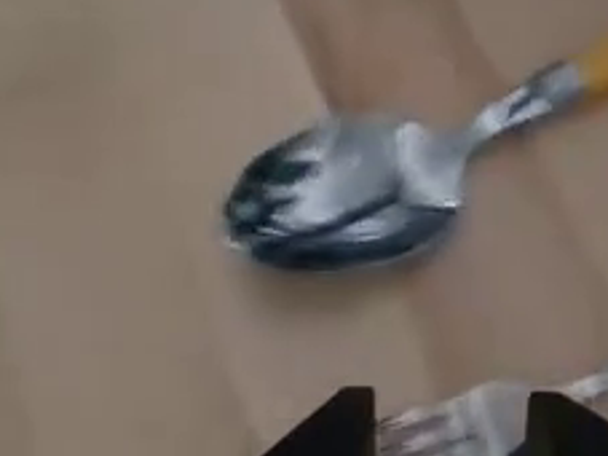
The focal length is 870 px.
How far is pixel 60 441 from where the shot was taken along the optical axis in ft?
0.677

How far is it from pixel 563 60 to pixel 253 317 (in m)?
0.109

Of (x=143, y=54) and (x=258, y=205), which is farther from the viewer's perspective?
(x=143, y=54)

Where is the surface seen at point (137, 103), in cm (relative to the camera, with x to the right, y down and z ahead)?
(-4.4, -3.3, 24.2)

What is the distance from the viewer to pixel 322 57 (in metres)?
0.243

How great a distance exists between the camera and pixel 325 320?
0.212m

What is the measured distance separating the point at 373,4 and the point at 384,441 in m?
0.124

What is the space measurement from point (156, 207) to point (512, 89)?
9.9cm

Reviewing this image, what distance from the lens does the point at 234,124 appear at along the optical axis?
9.30 inches

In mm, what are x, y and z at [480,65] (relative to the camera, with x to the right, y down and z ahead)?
(49, -44, 238)

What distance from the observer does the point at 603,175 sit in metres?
0.221

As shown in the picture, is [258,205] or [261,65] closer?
[258,205]

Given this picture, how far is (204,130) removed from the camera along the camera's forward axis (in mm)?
236

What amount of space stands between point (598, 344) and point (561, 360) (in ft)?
0.033

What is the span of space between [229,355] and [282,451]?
0.421 ft

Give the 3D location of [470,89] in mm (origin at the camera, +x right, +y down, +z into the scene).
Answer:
(45, -37, 236)

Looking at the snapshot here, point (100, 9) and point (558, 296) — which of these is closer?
point (558, 296)

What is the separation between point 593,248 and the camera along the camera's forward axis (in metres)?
0.213

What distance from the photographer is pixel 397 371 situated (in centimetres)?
20.5

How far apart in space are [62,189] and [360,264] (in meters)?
0.084

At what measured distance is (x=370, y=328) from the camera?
21.1 centimetres
